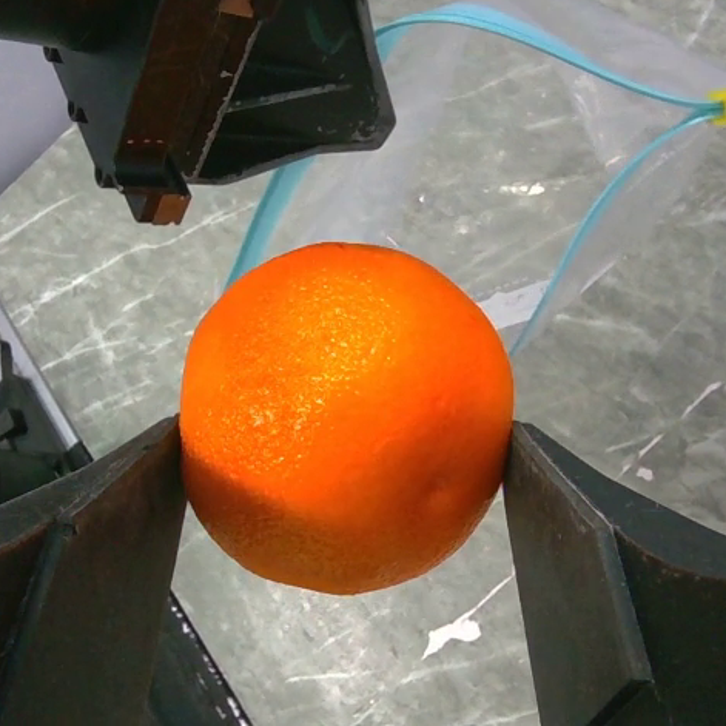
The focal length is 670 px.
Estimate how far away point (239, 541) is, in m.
0.13
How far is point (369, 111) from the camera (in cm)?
19.7
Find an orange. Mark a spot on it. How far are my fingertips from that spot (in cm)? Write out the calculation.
Where the fingertips would meet: at (351, 437), depth ≈ 14.9 cm
Orange: at (349, 390), depth ≈ 12.0 cm
Ahead = object depth - fingertip depth = 12.0 - 14.9 = -2.9 cm
Right of the fingertips ≈ 0.1 cm
Down from the fingertips ≈ -1.2 cm
Straight-line distance = √(ahead² + right² + down²) = √((-2.9)² + 0.1² + (-1.2)²) = 3.1 cm
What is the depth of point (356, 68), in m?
0.18
